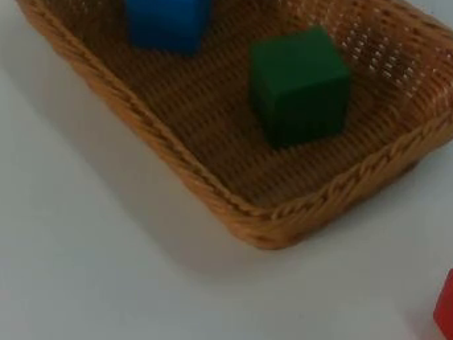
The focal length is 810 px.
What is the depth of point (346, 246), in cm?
48.1
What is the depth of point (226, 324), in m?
0.452
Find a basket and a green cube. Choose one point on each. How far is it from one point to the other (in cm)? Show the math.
Basket: at (424, 84), depth ≈ 51.2 cm
Green cube: at (300, 78), depth ≈ 48.5 cm
Difference across the image ≈ 8.2 cm
Depth difference = 51.2 - 48.5 = 2.7 cm
Straight-line distance = √(difference across the image² + depth difference²) = √(8.2² + 2.7²) = 8.6 cm
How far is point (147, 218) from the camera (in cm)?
50.3
